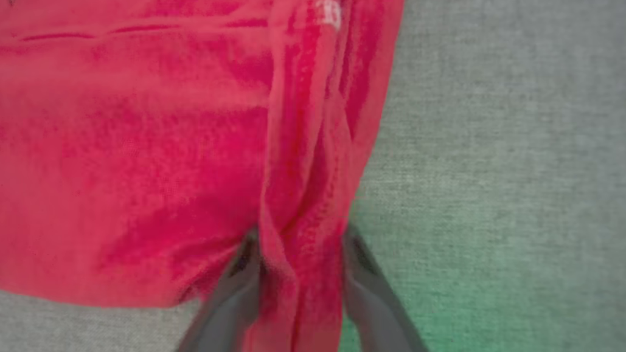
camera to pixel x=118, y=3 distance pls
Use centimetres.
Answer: 10.4 cm
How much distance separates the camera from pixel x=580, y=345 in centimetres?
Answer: 8.8 cm
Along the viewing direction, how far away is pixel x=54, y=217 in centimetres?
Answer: 10.2 cm
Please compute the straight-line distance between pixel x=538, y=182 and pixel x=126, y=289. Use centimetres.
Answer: 13.5 cm
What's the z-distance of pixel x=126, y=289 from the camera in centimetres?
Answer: 9.5 cm
